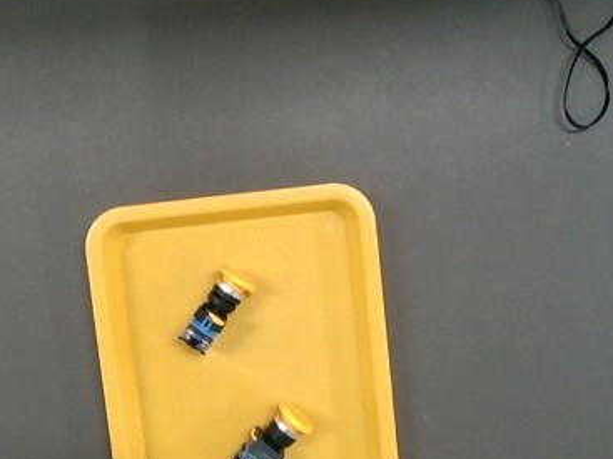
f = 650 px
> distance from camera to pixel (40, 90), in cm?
60.6 centimetres
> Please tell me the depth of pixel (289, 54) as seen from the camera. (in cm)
62.0 centimetres
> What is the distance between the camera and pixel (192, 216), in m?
0.587 metres
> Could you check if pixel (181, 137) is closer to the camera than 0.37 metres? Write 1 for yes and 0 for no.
0
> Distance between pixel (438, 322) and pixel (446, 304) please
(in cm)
1.9 centimetres
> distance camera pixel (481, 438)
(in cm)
62.9 centimetres
